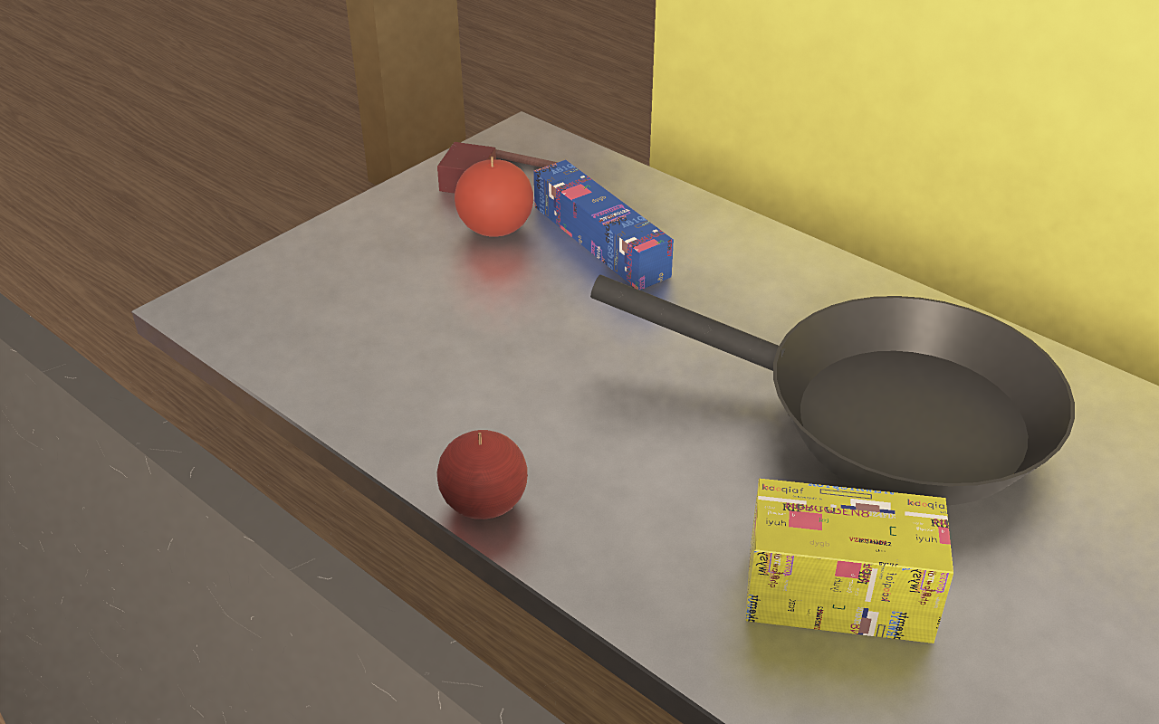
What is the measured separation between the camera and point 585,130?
2.798 metres

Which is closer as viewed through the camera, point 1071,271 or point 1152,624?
point 1152,624

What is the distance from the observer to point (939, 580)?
82.2 cm

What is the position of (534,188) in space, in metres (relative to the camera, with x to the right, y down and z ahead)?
(-0.047, -0.180, 1.289)

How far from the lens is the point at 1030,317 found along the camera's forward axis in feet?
4.756

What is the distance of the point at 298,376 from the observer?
109.0 centimetres

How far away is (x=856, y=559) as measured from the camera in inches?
32.46

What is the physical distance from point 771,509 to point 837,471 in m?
0.142

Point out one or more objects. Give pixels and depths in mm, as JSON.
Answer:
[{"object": "box", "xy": [603, 224], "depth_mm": 1198}]

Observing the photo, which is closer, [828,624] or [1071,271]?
[828,624]

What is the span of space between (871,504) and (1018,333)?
29.0 centimetres

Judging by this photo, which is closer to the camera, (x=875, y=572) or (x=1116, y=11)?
(x=875, y=572)

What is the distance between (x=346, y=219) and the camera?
1.288 meters

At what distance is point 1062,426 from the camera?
980 millimetres

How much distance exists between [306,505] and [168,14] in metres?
1.937

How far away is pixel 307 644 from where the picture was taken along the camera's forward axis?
1.760ft

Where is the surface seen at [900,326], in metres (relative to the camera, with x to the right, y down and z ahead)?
(0.286, -0.032, 1.107)

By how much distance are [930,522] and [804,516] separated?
0.280 feet
